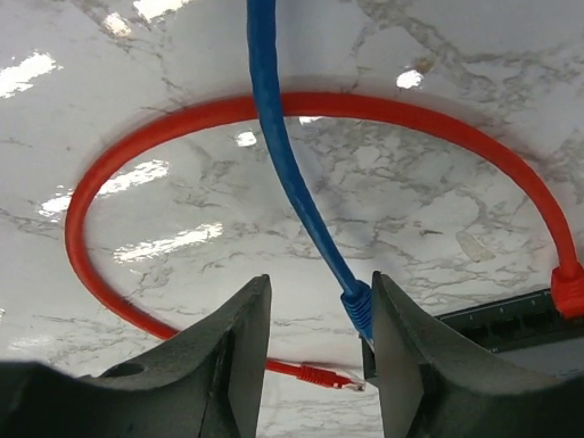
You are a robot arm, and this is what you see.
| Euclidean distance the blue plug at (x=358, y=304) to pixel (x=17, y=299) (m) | 0.160 |
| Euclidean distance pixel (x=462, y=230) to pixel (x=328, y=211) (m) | 0.052 |
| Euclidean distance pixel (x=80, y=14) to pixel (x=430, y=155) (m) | 0.096 |
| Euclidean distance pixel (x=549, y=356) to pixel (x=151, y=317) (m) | 0.190 |
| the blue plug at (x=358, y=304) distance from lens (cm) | 16.2 |
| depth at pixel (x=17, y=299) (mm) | 213 |
